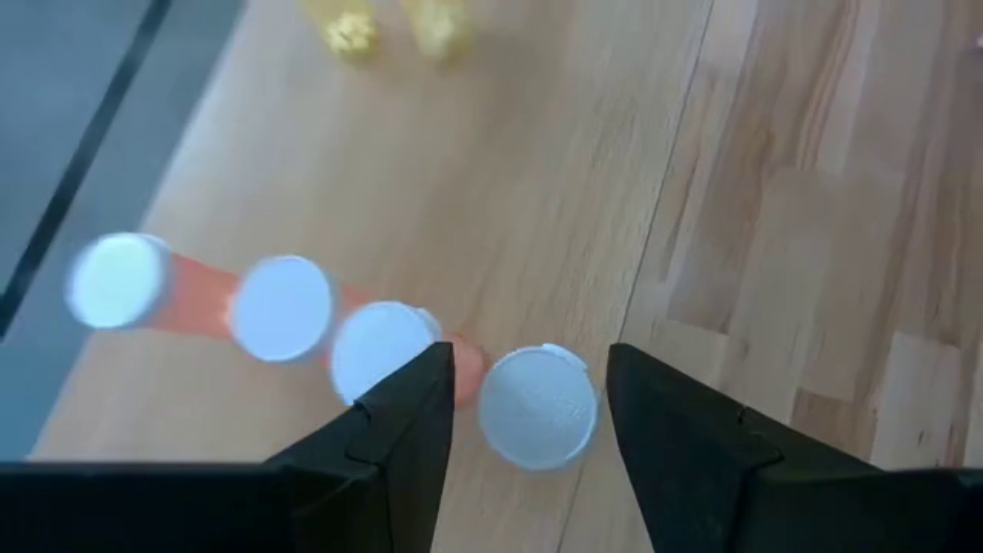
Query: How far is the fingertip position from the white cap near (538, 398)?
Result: Estimated at 7 mm.
